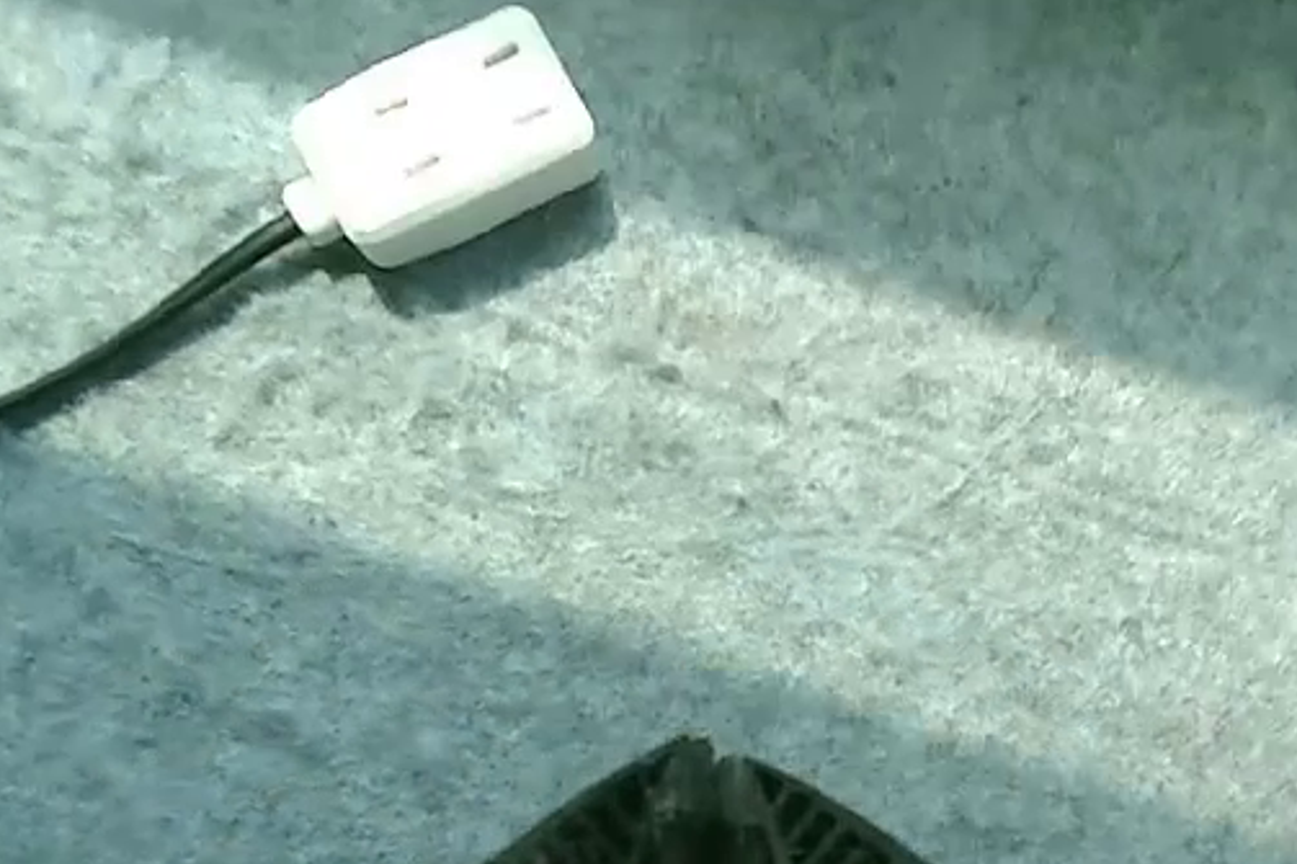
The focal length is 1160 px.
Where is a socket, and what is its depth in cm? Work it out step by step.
Location: (447, 127)
Edge pixels: (291, 216), (569, 81)
Size in pixels = √((569 - 291)² + (216 - 81)²) = 309 px
Real size ≈ 5.7 cm
Distance = focal length · real size / size in pixels = 1160 · 5.7 / 309 = 21.4 cm
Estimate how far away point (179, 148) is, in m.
0.222
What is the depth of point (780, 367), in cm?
23.5
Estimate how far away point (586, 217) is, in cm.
23.2
